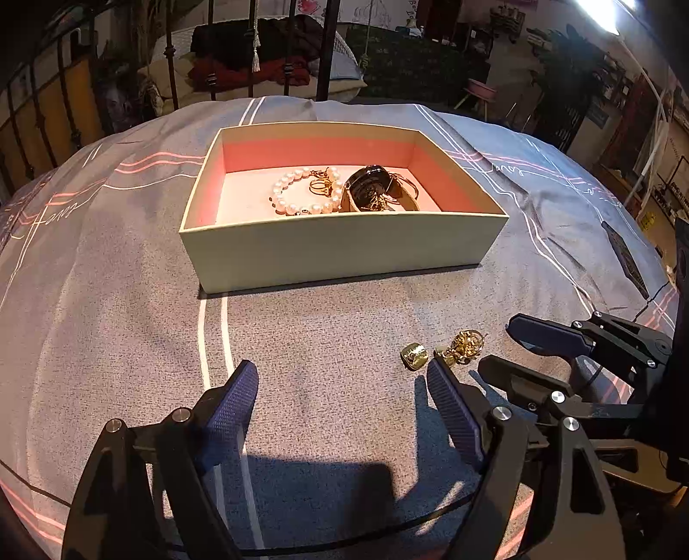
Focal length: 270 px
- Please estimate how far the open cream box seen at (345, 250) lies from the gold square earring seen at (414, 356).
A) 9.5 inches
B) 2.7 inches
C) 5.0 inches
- B) 2.7 inches
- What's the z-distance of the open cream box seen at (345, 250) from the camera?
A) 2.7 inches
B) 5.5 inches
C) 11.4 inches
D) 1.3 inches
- B) 5.5 inches
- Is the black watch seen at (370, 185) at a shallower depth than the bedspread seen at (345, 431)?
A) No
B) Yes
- A) No
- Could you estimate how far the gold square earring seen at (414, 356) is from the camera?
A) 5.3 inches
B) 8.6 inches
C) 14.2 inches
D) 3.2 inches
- A) 5.3 inches
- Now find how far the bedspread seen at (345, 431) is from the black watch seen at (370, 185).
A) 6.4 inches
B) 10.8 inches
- A) 6.4 inches
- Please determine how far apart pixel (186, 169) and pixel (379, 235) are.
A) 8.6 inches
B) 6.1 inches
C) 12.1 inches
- A) 8.6 inches
